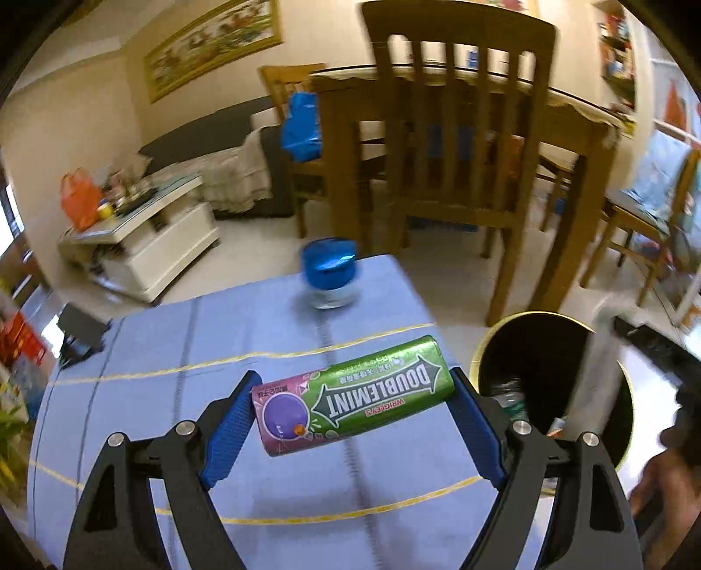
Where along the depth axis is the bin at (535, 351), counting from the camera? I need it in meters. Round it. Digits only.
0.31
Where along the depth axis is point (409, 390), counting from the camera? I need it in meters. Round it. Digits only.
0.09
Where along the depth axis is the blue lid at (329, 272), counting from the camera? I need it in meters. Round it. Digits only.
0.26
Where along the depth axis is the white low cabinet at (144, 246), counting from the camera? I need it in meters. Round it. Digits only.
0.99
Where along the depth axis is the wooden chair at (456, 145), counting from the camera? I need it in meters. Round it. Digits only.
0.51
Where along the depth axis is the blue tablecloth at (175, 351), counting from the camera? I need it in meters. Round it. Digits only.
0.26
